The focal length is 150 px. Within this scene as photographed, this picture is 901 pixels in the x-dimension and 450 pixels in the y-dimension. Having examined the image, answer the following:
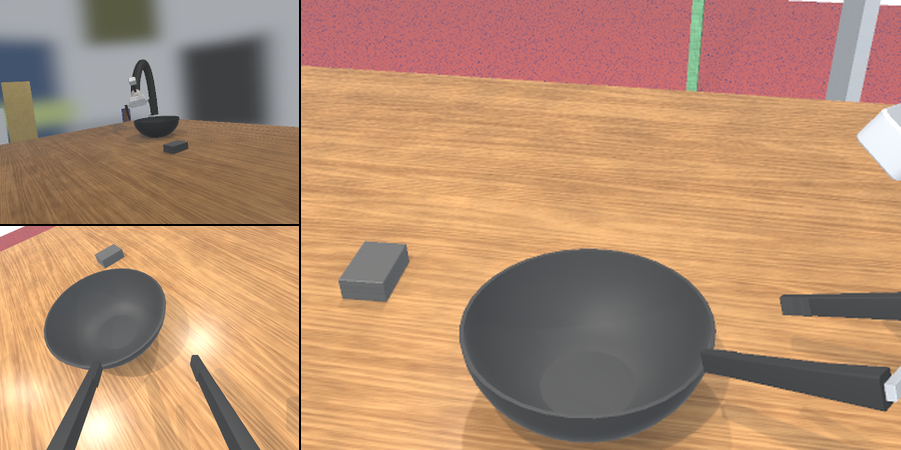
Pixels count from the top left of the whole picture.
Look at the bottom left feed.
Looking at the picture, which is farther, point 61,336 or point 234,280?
point 234,280

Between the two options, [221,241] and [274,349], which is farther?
[221,241]

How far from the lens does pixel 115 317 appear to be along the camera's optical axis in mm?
295

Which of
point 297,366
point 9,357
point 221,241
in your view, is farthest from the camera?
point 221,241

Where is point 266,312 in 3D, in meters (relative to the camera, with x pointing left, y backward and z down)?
(-0.205, -0.256, -0.044)

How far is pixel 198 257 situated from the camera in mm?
357

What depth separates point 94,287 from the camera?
0.929ft

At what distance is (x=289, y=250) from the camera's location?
32.4 centimetres

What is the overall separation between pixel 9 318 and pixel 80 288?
0.22m

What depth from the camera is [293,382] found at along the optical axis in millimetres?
198

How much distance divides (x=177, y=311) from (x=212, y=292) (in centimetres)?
8.6

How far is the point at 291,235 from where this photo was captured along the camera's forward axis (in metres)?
0.35

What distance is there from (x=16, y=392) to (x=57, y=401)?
8.3 cm

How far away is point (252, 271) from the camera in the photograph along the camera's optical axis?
0.31 metres

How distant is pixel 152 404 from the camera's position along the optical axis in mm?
209

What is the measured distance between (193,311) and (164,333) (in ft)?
0.24

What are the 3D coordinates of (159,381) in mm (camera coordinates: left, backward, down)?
(-16, -224, 67)
